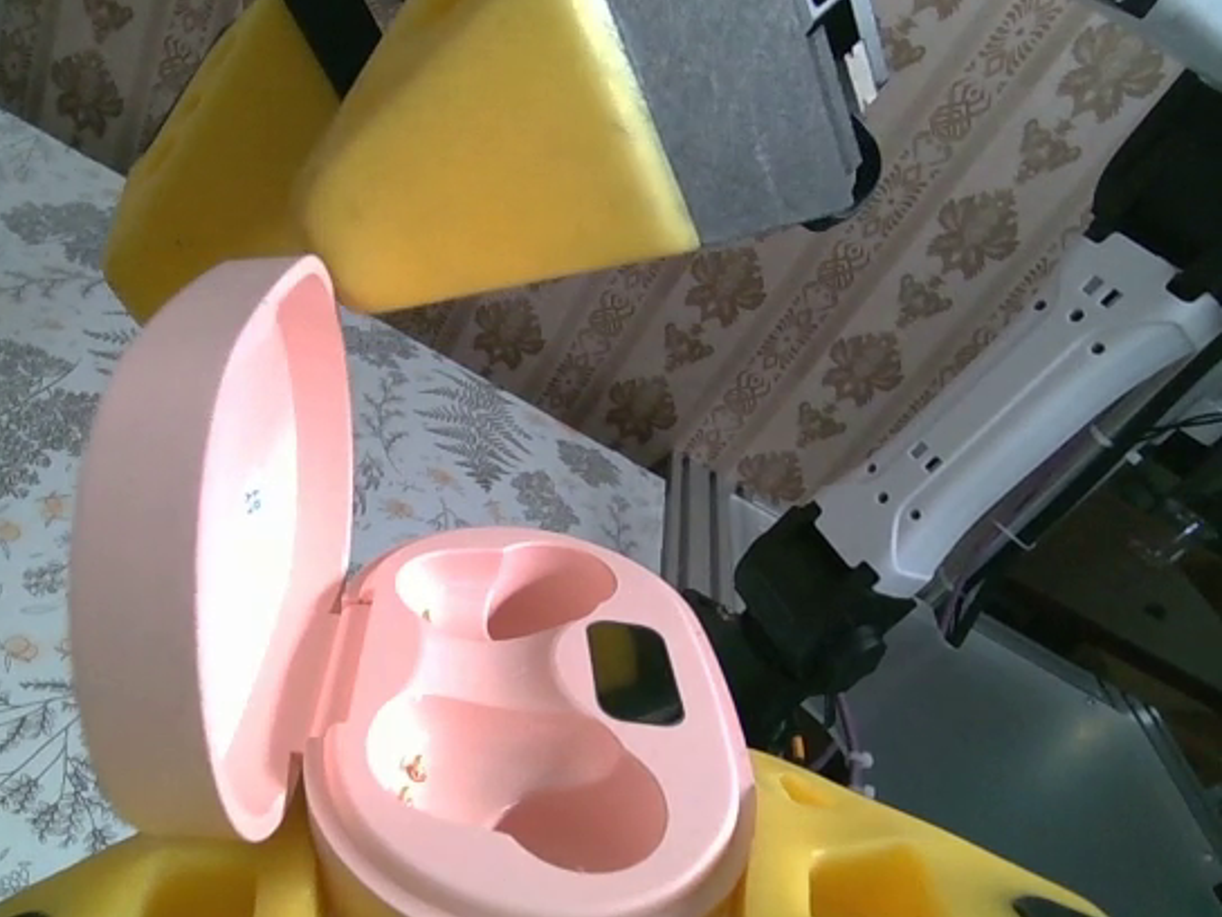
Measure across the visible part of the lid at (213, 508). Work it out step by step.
Actual span ≈ 4.4 cm
Edges: (188, 833), (232, 263)
Span in the image = √((232 − 188)² + (833 − 263)²) = 572 px
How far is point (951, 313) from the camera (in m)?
0.720
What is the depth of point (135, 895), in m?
0.065
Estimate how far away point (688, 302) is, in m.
0.753
